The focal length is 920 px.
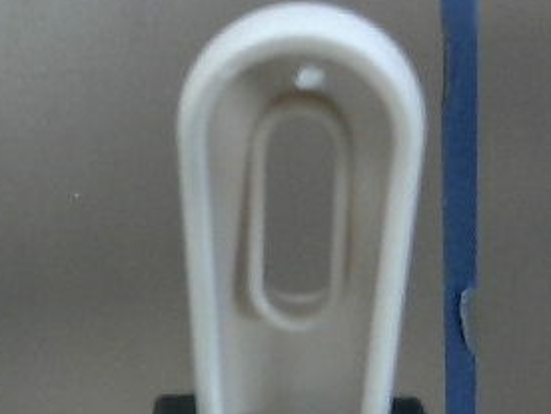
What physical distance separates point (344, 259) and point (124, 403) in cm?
20.1

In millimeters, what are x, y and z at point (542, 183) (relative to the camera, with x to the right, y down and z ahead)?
(80, -7, 285)

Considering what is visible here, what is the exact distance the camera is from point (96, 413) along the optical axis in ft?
1.065

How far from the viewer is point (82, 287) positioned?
0.311 meters

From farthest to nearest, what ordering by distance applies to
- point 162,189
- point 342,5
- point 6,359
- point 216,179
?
1. point 6,359
2. point 162,189
3. point 342,5
4. point 216,179

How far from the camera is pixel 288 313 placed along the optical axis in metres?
0.143

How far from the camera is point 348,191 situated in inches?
5.58

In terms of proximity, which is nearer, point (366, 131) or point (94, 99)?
point (366, 131)

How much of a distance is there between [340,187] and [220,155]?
0.084ft

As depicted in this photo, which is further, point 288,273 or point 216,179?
point 288,273

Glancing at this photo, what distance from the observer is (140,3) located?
0.923 ft

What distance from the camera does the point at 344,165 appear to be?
0.454ft

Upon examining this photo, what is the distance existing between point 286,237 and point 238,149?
0.569ft

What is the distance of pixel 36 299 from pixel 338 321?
19.6cm

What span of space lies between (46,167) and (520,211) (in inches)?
5.93

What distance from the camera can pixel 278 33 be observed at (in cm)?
11.9

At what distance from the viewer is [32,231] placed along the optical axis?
0.306 meters

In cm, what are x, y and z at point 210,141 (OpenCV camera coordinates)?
(-0.9, -0.9, 12.2)

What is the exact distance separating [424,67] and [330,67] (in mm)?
157

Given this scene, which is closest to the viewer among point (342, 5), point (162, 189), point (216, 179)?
point (216, 179)

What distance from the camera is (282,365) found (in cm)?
14.4

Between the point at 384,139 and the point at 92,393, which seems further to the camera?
the point at 92,393

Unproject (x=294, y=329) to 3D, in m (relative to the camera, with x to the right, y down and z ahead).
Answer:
(0.003, 0.019, 0.142)
